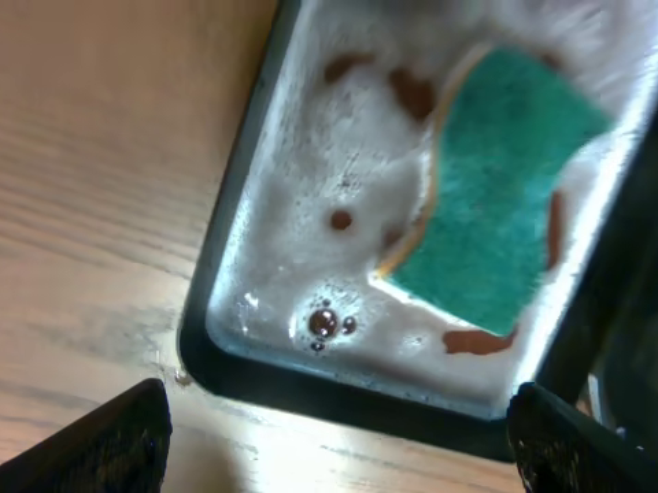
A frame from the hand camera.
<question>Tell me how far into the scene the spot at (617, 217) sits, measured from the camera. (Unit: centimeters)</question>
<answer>Around 21.3 cm.</answer>
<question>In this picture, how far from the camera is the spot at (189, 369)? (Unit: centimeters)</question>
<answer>Around 18.6 cm.</answer>
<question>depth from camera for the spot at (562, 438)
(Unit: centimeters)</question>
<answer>Around 7.3 cm.</answer>
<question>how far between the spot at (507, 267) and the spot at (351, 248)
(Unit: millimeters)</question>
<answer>Around 72 mm.</answer>
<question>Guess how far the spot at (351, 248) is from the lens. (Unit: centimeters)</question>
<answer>Around 21.1 cm.</answer>
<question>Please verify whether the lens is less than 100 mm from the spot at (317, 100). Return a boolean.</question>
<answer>False</answer>
